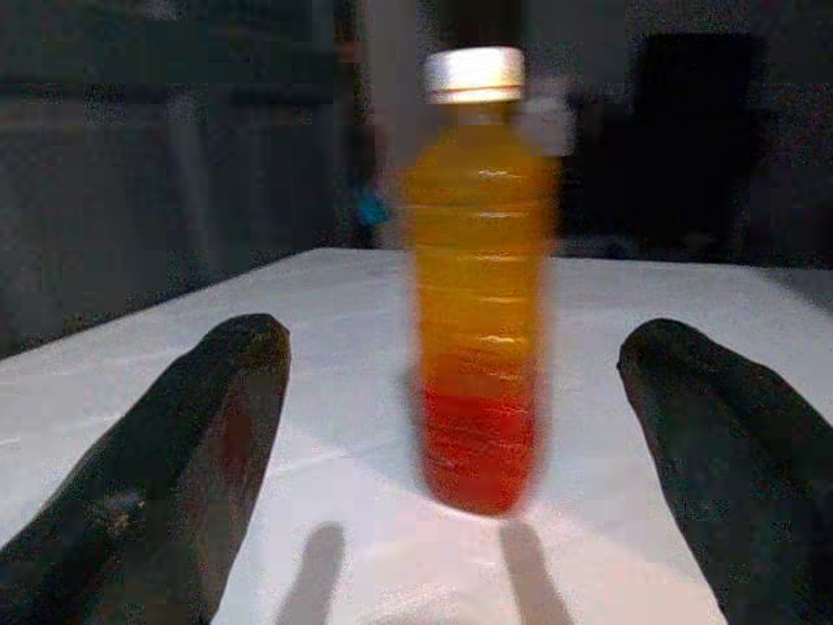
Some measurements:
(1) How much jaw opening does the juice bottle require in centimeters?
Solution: 5.1
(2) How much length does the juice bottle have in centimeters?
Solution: 19.9
